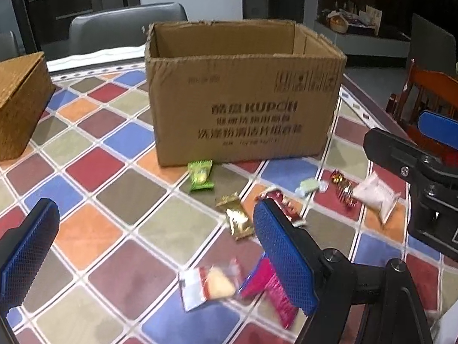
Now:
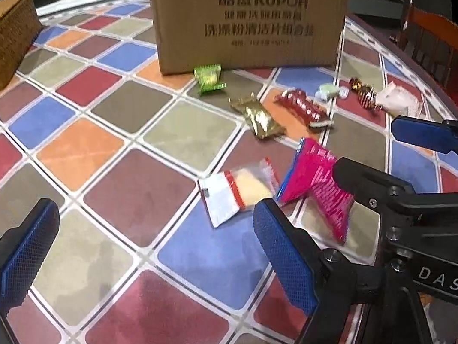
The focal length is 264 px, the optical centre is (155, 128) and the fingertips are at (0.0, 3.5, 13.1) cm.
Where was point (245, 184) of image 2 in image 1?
[214, 280]
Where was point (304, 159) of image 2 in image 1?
[264, 265]
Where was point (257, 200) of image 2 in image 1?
[220, 295]
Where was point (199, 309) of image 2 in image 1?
out of view
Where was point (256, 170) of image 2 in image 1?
[226, 268]
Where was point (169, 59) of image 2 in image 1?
[165, 155]
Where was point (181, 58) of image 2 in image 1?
[176, 155]
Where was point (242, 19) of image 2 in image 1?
[232, 125]
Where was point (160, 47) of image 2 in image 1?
[158, 144]
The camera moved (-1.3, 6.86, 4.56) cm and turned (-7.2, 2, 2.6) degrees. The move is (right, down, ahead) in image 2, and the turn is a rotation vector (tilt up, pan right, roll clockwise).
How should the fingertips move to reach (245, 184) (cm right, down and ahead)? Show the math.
In image 1: (214, 280)
Lens distortion: too large to triangulate
Estimated depth ≈ 18.0 cm
Right of the camera ≈ 6.4 cm
Down from the camera ≈ 4.0 cm
From the fingertips = (right, down, depth) - fingertips = (6.4, 4.0, 18.0) - (0.0, 3.5, 13.1) = (6.4, 0.5, 4.9) cm
Would the fingertips close on that exact spot? no
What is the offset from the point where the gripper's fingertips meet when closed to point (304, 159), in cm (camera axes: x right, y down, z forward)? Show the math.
In image 1: (264, 265)
Lens distortion: too large to triangulate
Estimated depth ≈ 17.4 cm
Right of the camera ≈ 11.1 cm
Down from the camera ≈ 2.3 cm
From the fingertips = (right, down, depth) - fingertips = (11.1, 2.3, 17.4) - (0.0, 3.5, 13.1) = (11.1, -1.2, 4.3) cm
Would the fingertips close on that exact spot? no
